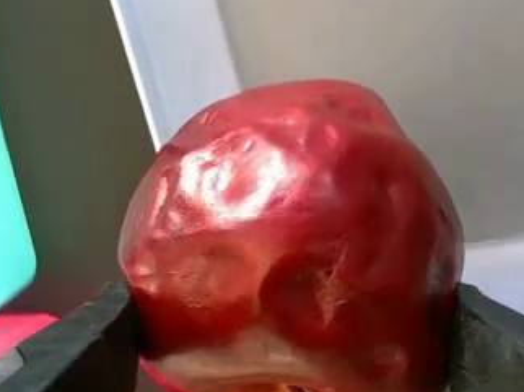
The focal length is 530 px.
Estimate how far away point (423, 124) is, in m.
0.190
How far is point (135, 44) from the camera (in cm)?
21.9
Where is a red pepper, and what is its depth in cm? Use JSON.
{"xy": [293, 251], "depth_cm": 8.4}
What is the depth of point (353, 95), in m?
0.100
